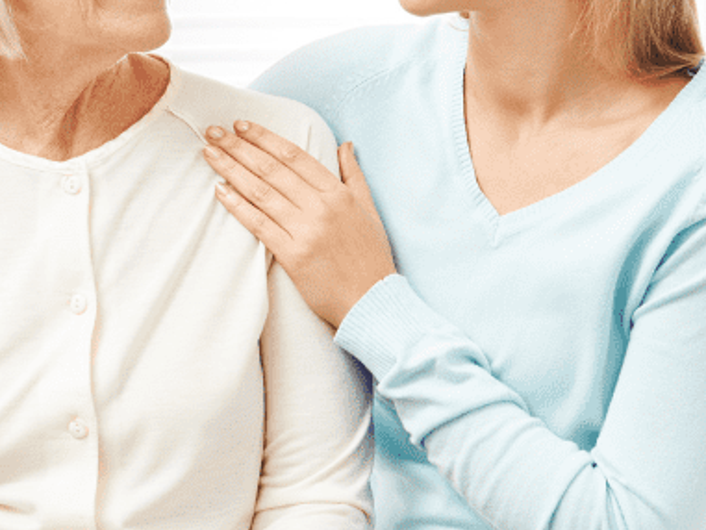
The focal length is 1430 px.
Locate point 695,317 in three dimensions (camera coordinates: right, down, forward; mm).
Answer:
(278, 42, 1167)

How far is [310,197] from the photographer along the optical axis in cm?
118

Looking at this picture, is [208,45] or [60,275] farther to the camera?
[208,45]

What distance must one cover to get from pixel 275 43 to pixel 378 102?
1.80 meters

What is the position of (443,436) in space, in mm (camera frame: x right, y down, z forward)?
(73, 137, 1161)

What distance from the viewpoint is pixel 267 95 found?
4.38 feet

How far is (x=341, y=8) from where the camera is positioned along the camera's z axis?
3.10 m

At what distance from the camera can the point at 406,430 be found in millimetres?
1255

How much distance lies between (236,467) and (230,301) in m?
0.13

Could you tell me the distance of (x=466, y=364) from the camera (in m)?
1.18

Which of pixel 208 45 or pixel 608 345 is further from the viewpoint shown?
pixel 208 45

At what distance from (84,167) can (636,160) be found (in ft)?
1.54

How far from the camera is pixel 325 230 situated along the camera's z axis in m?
1.16

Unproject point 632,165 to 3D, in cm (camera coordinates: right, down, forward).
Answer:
(24, -9, 123)

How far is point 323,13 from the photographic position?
3104 mm

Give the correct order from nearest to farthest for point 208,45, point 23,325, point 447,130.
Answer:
point 23,325 < point 447,130 < point 208,45

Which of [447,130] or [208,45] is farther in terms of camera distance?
[208,45]

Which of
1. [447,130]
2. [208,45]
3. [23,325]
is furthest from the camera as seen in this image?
[208,45]

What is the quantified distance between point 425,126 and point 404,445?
293mm

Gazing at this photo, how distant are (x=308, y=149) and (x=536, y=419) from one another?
31 cm

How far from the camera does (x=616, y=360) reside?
1.24 m

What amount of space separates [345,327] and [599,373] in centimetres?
23

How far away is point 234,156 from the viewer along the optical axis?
3.97ft
